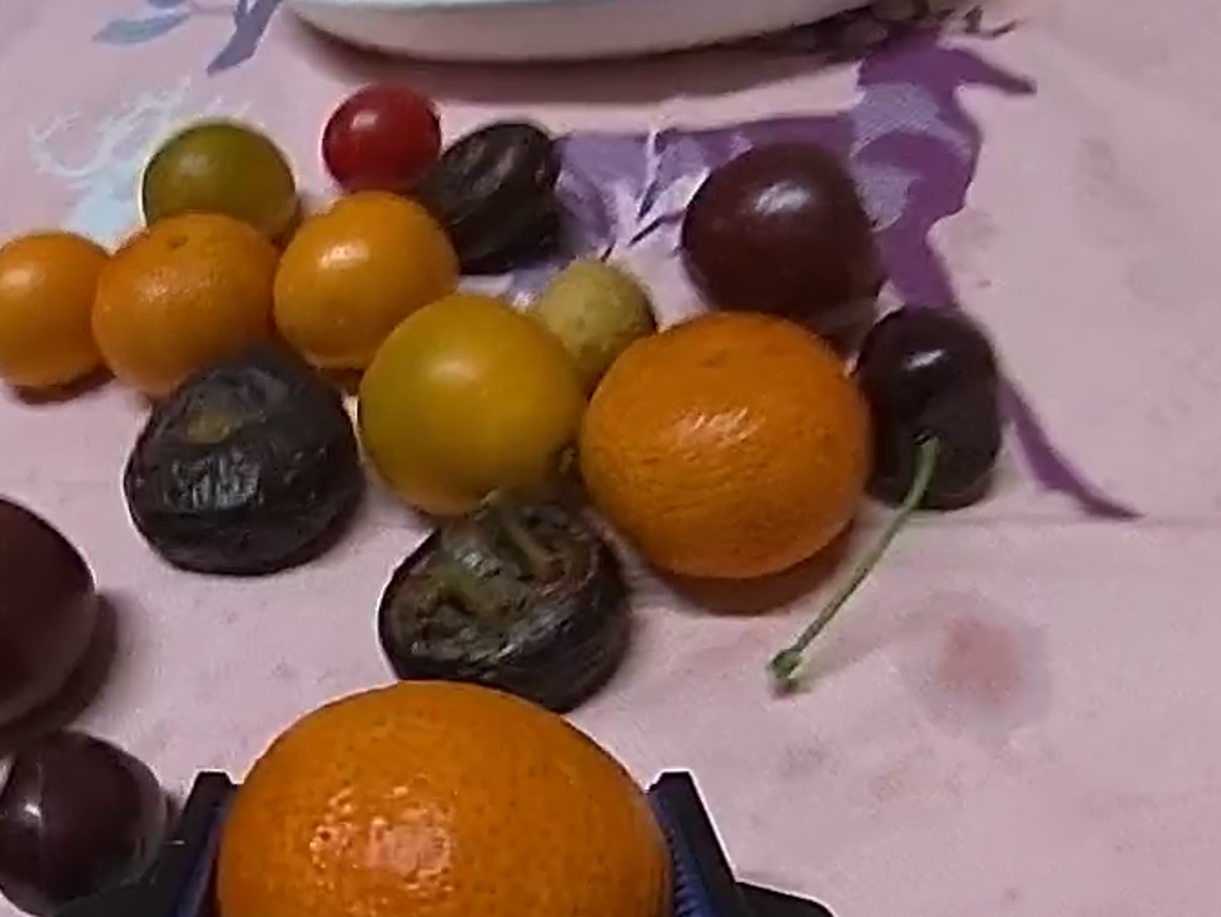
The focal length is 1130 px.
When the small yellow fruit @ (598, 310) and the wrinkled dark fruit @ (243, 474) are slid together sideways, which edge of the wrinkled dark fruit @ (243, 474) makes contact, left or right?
Right
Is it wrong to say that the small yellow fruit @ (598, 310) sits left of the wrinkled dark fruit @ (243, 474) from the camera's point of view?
Yes
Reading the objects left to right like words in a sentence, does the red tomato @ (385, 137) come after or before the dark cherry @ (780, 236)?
Before
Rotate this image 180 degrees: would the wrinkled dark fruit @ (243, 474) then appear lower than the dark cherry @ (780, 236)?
No
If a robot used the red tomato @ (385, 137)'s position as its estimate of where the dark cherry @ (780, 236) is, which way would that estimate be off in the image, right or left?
Left
